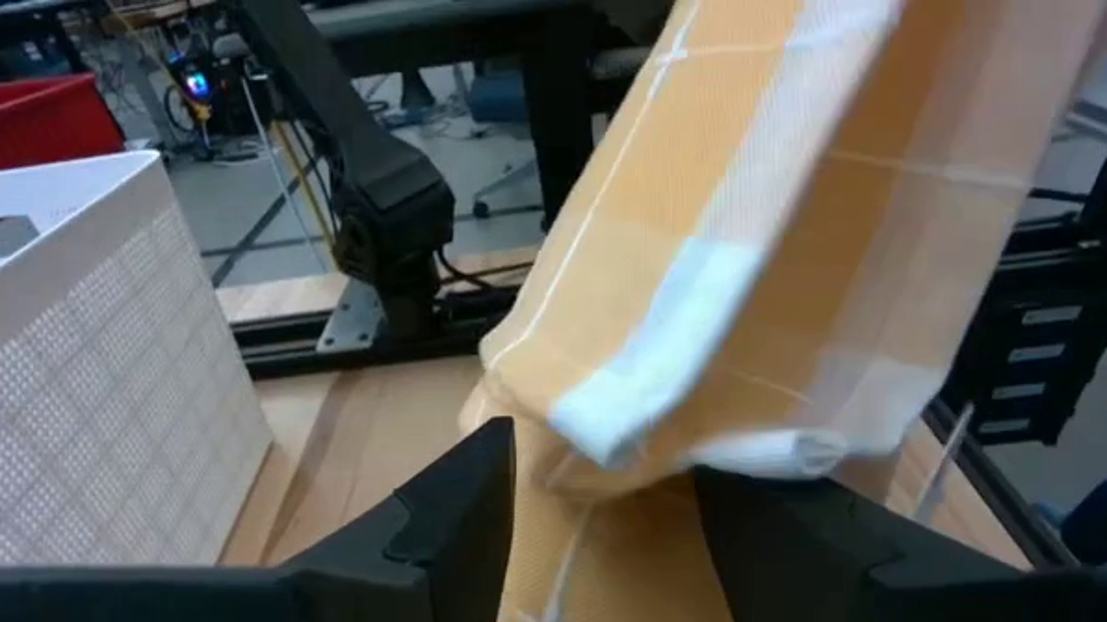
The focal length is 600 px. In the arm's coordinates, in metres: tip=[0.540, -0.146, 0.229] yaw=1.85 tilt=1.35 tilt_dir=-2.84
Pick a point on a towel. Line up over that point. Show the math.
Towel: pixel (591, 537)
Spot straight below the gripper: (606, 443)
Offset right in the picture ≈ -0.004 m
Offset up in the picture ≈ -0.010 m
Picture right, in the arm's axes = (cos(yaw), sin(yaw)) = (cos(1.85), sin(1.85)) = (-0.276, 0.961)
Picture up, in the arm's axes = (-sin(yaw), cos(yaw)) = (-0.961, -0.276)
Move = offset right × picture right + offset up × picture up = -0.004 × (-0.276, 0.961) + (-0.010) × (-0.961, -0.276) = (0.011, -0.001) m
New position = tip + move = (0.540, -0.146) + (0.011, -0.001) = (0.551, -0.147) m
Length of the move = √(0.011² + (-0.001)²) = 0.011 m
Lined up already (within 0.02 m)? 0.011 < 0.02, so yes
